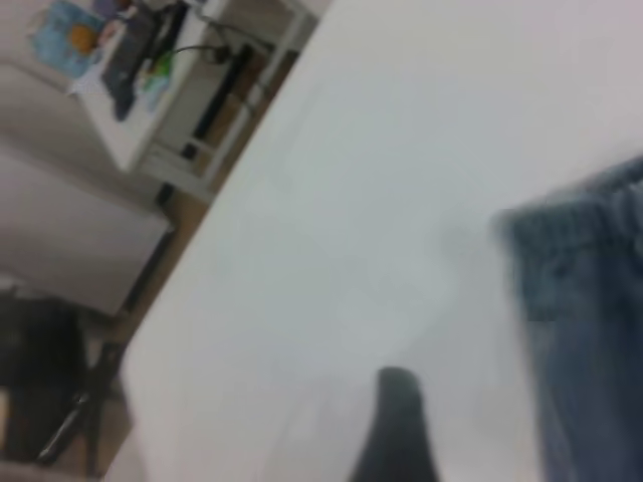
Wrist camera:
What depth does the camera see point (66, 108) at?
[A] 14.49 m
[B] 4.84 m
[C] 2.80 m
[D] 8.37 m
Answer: [C]
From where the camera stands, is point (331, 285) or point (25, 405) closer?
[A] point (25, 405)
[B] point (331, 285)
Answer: [B]
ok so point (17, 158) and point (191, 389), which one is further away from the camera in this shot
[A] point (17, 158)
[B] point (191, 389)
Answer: [A]
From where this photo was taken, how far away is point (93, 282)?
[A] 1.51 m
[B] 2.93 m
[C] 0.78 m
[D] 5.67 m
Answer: [B]
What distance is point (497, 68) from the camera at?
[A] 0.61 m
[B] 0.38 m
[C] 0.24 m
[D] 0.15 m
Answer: [B]
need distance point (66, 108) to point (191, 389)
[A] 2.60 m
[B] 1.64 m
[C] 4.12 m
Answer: [A]
